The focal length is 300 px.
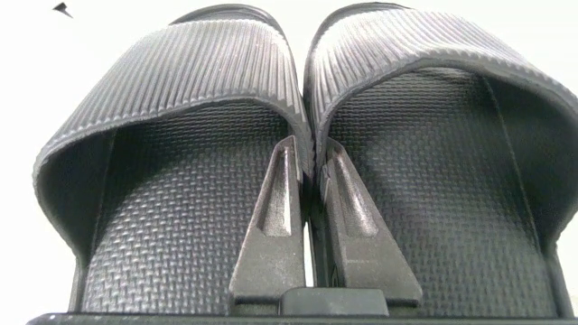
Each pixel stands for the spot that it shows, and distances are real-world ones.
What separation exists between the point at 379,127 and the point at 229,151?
86mm

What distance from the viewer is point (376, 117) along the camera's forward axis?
0.548 feet

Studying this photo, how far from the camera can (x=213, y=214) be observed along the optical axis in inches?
5.84

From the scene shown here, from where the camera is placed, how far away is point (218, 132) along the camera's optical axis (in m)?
0.170

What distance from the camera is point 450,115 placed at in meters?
0.156

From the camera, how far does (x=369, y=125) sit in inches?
6.57

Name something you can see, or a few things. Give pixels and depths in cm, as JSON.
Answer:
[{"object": "black slippers", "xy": [200, 181], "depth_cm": 16.2}]

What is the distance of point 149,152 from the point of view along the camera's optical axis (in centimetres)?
17.0

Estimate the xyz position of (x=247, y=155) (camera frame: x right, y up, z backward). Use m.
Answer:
(-0.023, 0.004, -0.166)

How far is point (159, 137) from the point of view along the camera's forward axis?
0.560ft

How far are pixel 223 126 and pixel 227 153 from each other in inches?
0.63

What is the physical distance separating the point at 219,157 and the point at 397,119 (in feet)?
0.340

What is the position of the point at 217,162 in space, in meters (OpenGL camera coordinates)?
(-0.040, 0.000, -0.166)

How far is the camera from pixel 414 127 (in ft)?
0.537

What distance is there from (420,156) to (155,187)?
0.145m
